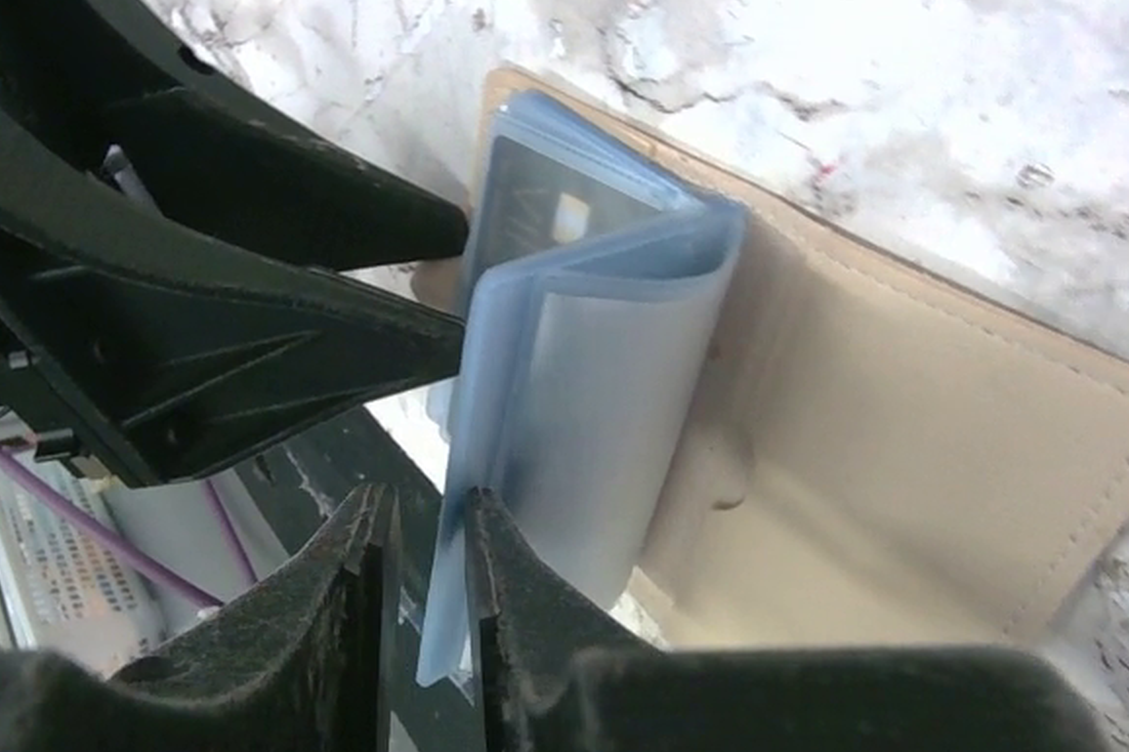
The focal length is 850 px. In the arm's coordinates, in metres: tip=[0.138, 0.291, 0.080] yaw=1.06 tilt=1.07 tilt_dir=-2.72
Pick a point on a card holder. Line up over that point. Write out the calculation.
Card holder: pixel (922, 458)
Going straight down, the gripper lands at: (695, 424)
Offset right in the image: about 0.049 m
Offset up in the image: about 0.008 m (as if seen from straight overhead; perspective puts the point's pixel below the landing spot)
Image right, in the arm's axes = (cos(yaw), sin(yaw)) = (cos(1.06), sin(1.06)) = (0.489, 0.872)
Image up, in the arm's axes = (-sin(yaw), cos(yaw)) = (-0.872, 0.489)
Move = offset right * image right + offset up * image up = 0.049 * (0.489, 0.872) + 0.008 * (-0.872, 0.489) = (0.017, 0.047) m
Goal = tip + move = (0.138, 0.291) + (0.017, 0.047) = (0.155, 0.338) m
Length of the move = sqrt(0.017^2 + 0.047^2) = 0.050 m
Lined up to begin with (within 0.02 m)? 0.050 >= 0.02, so no
